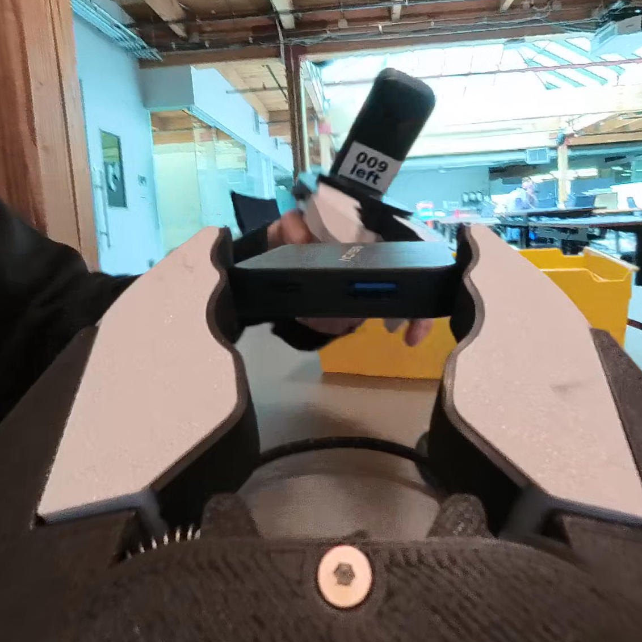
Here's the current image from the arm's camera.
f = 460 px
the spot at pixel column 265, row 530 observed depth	9.7 inches.
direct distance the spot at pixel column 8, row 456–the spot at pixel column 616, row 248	201.6 inches.
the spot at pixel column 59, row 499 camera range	2.6 inches.
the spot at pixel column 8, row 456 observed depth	2.8 inches.
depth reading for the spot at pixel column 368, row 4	168.3 inches.
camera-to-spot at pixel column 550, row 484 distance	2.6 inches.
